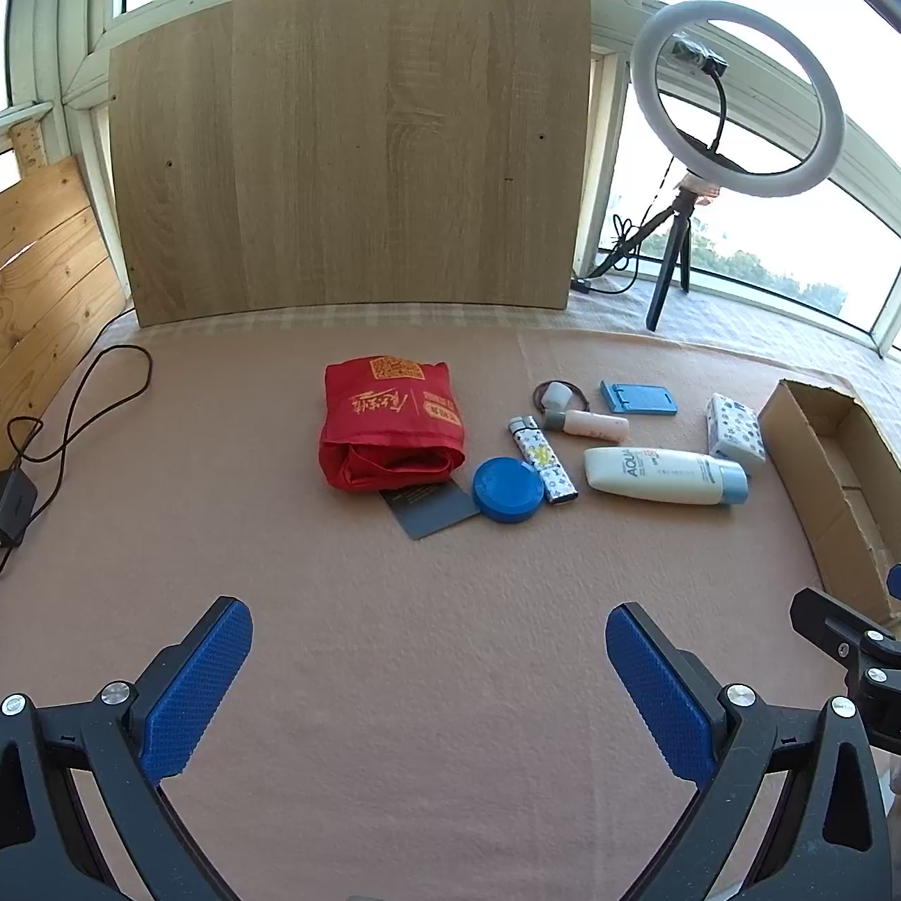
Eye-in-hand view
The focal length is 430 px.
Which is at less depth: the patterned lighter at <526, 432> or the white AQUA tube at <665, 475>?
The white AQUA tube

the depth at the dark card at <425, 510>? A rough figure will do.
29 cm

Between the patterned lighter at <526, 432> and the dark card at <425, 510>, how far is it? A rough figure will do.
10 cm

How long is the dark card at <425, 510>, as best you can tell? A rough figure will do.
5 cm

